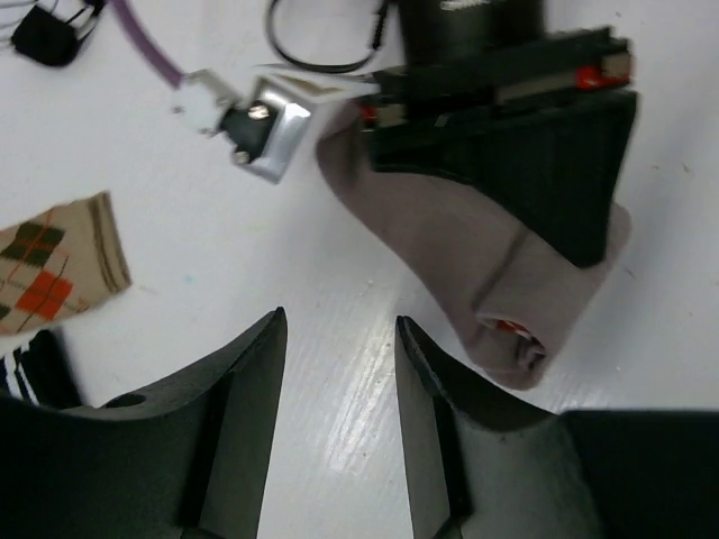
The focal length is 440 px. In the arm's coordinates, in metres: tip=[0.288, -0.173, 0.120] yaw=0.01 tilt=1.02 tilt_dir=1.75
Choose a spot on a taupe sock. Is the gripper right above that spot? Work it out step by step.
Taupe sock: at (512, 298)
Spot straight below the gripper: (398, 324)
Error right in the picture ~ 0.061 m
Error up in the picture ~ 0.012 m
Picture right, in the arm's axes = (cos(yaw), sin(yaw)) = (cos(0.01), sin(0.01)) = (1.000, 0.010)
Picture up, in the arm's axes = (-sin(yaw), cos(yaw)) = (-0.010, 1.000)
Move = error right * picture right + error up * picture up = 0.061 * (1.000, 0.010) + 0.012 * (-0.010, 1.000) = (0.061, 0.013) m
New position = tip + move = (0.288, -0.173) + (0.061, 0.013) = (0.349, -0.160) m
Distance to move = sqrt(0.061**2 + 0.013**2) = 0.062 m
Lined up (within 0.02 m)? 0.062 >= 0.02, so no
